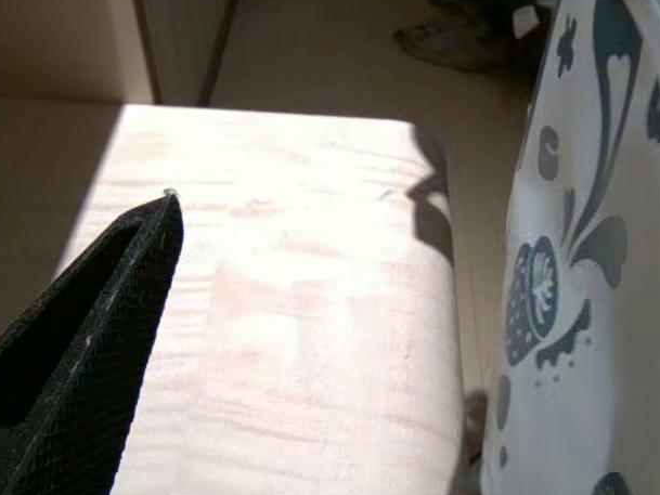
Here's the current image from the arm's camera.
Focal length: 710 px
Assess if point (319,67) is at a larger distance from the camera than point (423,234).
yes
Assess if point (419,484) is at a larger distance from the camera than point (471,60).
no
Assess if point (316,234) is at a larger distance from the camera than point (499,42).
no
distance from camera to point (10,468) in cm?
7.7
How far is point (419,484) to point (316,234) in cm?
15.3
